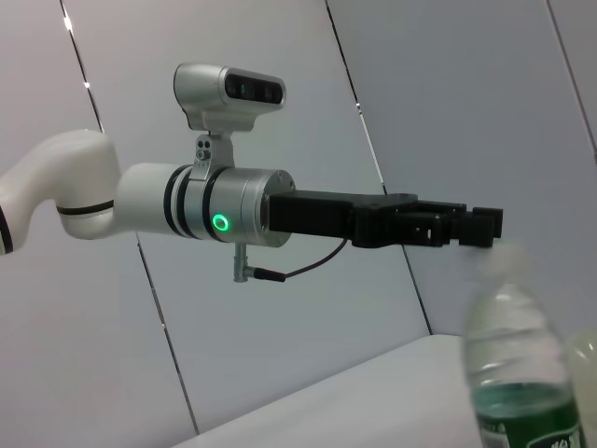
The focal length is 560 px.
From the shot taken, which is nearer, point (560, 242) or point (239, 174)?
point (239, 174)

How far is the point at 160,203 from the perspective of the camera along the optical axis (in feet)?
1.362

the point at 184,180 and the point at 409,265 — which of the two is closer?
the point at 184,180

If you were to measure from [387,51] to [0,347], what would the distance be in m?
0.657

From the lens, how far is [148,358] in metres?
0.786

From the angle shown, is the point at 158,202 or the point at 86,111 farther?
the point at 86,111

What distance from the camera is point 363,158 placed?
0.925m

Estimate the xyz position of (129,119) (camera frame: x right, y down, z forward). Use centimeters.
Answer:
(-25.0, -15.1, 80.9)

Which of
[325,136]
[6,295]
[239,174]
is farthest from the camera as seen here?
[325,136]

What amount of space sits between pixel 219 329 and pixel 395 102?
42.3cm

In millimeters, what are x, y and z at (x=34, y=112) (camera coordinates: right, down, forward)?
(-363, -152, 769)

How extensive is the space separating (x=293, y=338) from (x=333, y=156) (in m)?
0.294

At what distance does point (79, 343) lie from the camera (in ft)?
2.487

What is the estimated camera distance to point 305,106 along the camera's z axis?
2.951 feet

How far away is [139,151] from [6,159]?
16.8 cm

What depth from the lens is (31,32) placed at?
30.59 inches

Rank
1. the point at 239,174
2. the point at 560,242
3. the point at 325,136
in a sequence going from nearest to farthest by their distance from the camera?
1. the point at 239,174
2. the point at 560,242
3. the point at 325,136

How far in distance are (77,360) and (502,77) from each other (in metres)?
0.639

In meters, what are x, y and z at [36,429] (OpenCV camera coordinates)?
(-0.344, 0.263, 0.731)

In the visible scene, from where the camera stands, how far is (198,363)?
808mm

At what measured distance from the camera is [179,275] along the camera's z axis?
811 mm

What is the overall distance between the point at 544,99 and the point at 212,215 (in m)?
0.403

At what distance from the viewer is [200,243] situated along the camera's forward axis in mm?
825
